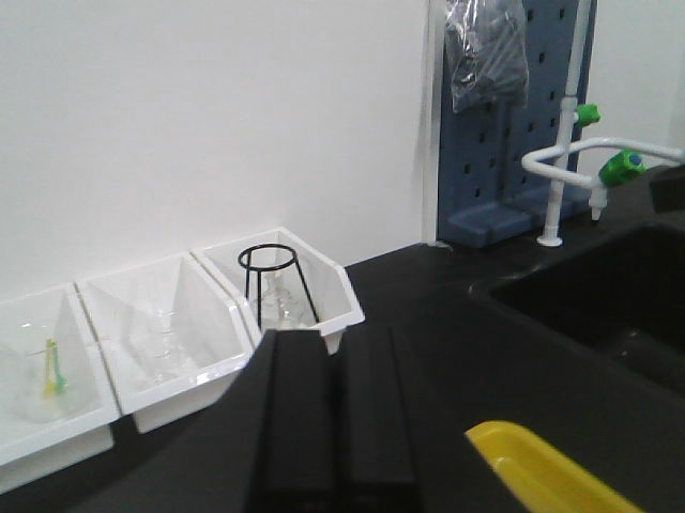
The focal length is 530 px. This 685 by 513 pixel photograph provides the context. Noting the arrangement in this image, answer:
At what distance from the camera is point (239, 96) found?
765mm

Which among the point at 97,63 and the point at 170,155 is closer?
the point at 97,63

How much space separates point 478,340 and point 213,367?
1.234 ft

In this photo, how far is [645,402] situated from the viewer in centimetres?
63.1

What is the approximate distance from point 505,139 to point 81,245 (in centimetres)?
79.7

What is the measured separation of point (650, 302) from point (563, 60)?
1.787ft

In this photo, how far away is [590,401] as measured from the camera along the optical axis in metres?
0.64

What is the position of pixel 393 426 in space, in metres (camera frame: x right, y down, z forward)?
(0.010, 0.030, 0.081)

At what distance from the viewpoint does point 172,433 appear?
2.010ft

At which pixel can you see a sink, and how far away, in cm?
(610,300), 109.3 cm

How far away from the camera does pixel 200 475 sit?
0.07 meters

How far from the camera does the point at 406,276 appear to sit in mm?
940

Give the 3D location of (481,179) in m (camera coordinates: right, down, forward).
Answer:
(0.305, -0.111, 1.067)

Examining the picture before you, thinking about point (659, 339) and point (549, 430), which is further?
point (659, 339)

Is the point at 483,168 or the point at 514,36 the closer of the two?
the point at 514,36

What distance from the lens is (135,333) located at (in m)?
0.77

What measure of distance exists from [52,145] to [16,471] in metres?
0.37

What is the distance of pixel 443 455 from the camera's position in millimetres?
75
